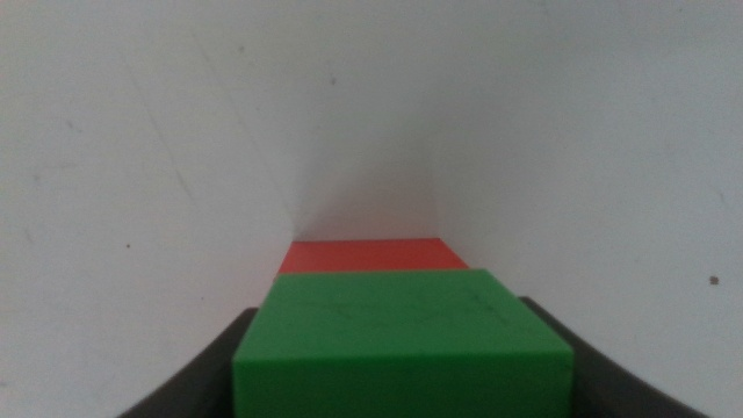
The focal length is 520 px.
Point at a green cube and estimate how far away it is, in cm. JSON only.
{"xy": [401, 343], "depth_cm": 8.2}
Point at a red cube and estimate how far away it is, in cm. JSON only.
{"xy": [368, 254], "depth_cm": 15.9}
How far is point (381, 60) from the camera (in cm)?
16.5
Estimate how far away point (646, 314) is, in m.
0.180
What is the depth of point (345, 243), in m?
0.172
